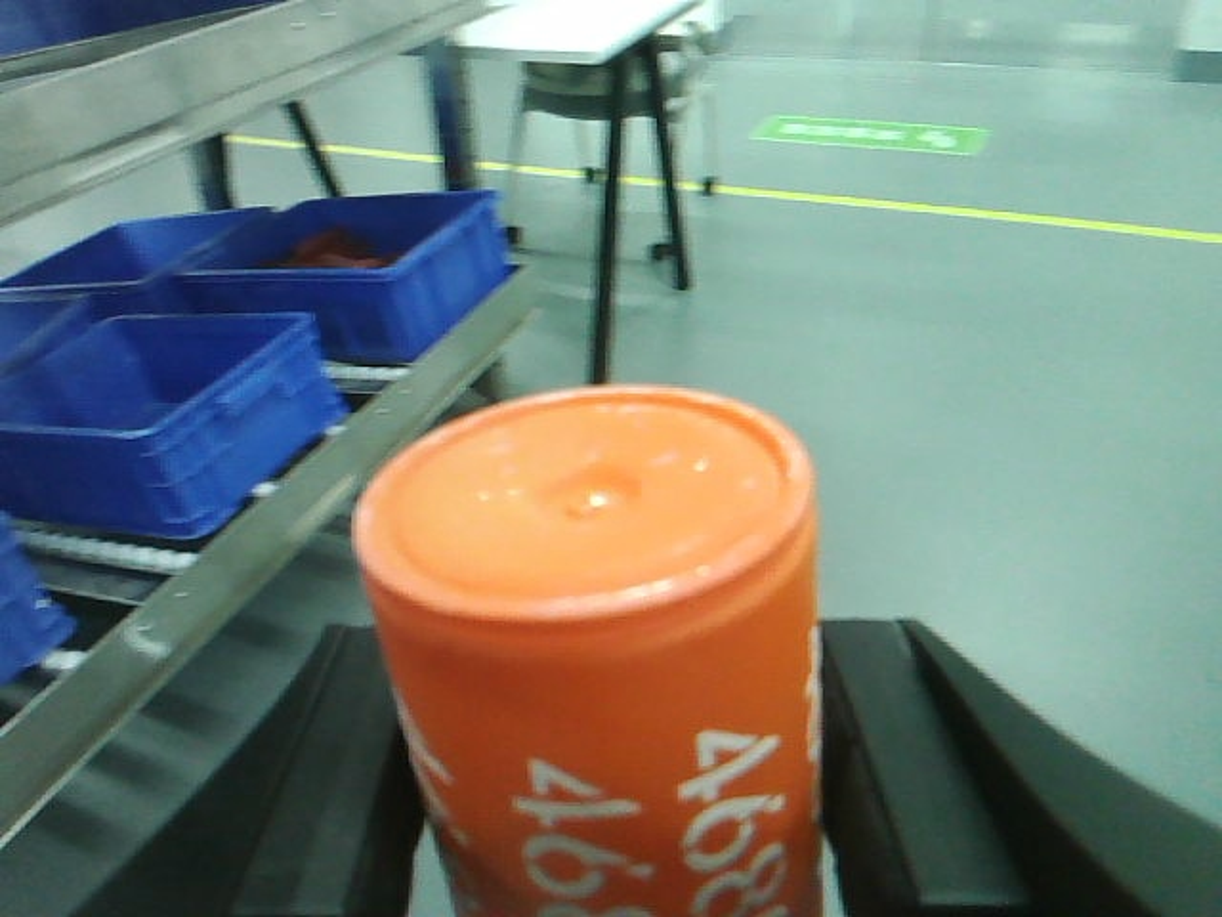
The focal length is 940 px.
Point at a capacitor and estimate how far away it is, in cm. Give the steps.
Pixel: (589, 554)
Opposite edges: (383, 653), (820, 650)
Size in the image = √((820 - 383)² + (653 - 650)²) = 437 px
Real size ≈ 4.2 cm
Depth = focal length · real size / size in the image = 940 · 4.2 / 437 = 9.0 cm
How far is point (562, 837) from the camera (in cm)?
8.8
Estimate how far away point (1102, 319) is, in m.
2.237
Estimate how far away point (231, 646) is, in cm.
151.7
